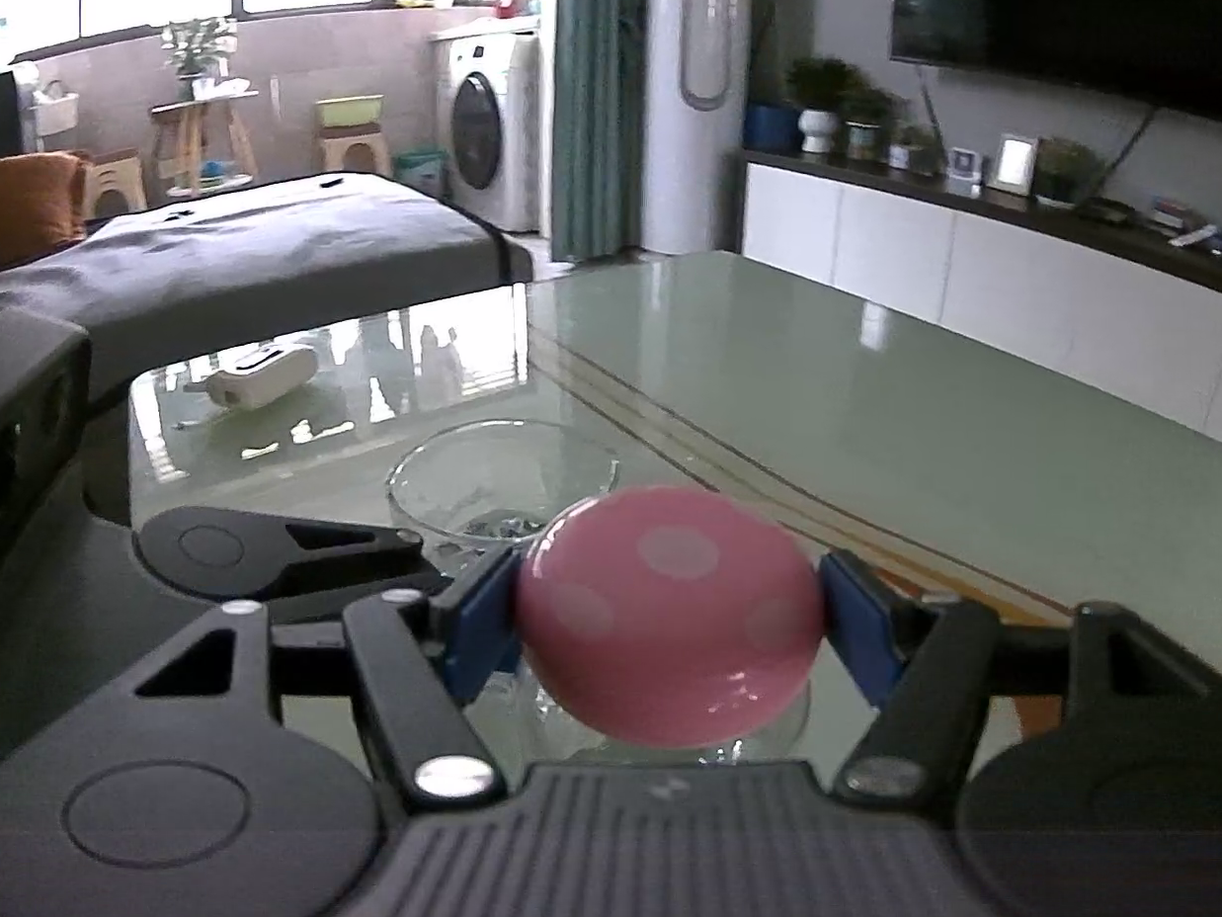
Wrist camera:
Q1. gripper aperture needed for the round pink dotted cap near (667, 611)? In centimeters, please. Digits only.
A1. 5.3

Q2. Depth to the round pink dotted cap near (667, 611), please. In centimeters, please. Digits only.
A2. 11.7

